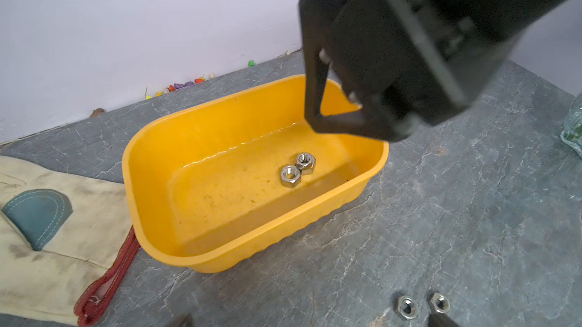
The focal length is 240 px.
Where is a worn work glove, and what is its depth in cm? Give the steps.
Position in the image: (48, 225)
Endpoints: (33, 318), (58, 172)
Size in pixels = √((58 - 33)² + (318 - 172)²) = 148 px
True size ≈ 15.3 cm
Distance = focal length × true size / size in pixels = 240 × 15.3 / 148 = 24.8 cm
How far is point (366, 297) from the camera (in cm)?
23.2
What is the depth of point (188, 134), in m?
0.273
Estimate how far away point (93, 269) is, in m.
0.222
